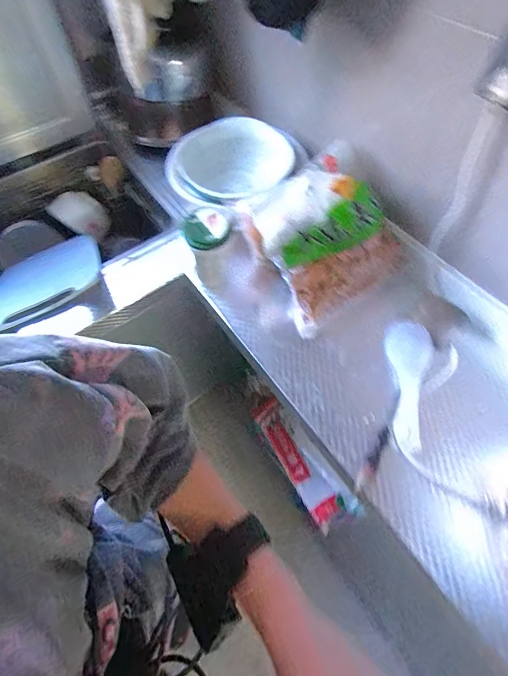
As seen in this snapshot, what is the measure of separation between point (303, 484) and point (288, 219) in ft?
2.327

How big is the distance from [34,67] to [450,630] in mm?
1704

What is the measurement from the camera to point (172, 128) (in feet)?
2.794

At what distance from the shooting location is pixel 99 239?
951 millimetres

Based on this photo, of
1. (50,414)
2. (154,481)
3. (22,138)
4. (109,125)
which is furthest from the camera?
(109,125)

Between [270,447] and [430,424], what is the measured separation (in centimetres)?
57.6

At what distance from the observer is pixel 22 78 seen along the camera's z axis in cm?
78.2

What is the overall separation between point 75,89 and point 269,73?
0.506m

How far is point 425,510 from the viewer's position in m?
0.584

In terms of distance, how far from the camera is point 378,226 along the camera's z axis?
2.033 feet

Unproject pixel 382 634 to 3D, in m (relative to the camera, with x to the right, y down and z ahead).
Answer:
(0.329, 0.748, 1.182)

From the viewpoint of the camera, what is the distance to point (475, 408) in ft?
2.089

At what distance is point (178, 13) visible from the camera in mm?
604

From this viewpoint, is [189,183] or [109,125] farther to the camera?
[109,125]

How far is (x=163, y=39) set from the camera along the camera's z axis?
65.2 centimetres

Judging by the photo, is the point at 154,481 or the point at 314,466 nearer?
the point at 154,481

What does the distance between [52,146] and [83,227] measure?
22.4 cm

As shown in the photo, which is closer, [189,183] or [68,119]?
[189,183]

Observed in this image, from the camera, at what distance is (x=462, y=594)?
1.817ft

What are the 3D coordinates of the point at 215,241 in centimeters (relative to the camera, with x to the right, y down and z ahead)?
(-6.3, -15.9, 58.8)

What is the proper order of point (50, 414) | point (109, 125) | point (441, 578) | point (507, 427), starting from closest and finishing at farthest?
point (50, 414) < point (441, 578) < point (507, 427) < point (109, 125)

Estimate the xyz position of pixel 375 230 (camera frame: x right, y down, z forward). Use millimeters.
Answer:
(199, -186, 624)

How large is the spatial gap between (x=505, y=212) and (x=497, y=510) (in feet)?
1.677
